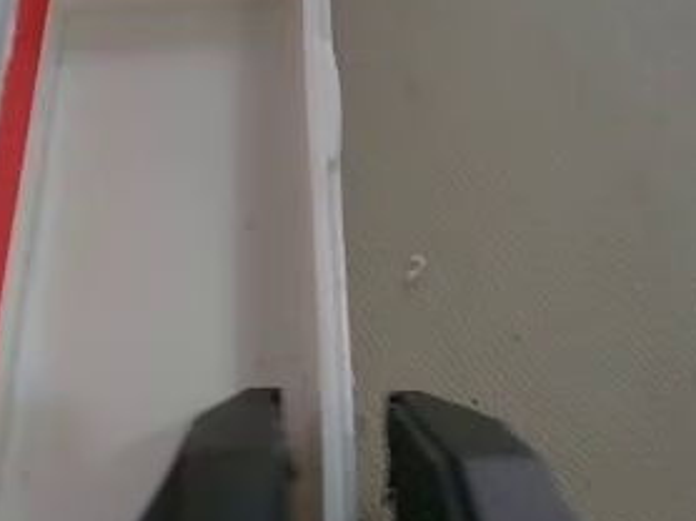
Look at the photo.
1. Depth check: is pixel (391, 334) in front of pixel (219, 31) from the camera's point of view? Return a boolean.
True
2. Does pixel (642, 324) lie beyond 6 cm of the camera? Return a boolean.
True
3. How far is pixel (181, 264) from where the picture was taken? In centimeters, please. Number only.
12.1
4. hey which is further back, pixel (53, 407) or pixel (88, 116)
pixel (88, 116)
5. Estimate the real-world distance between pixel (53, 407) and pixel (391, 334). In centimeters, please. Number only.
3.9
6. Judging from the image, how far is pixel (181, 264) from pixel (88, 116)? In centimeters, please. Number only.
2.7
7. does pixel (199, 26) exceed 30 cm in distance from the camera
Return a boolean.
False
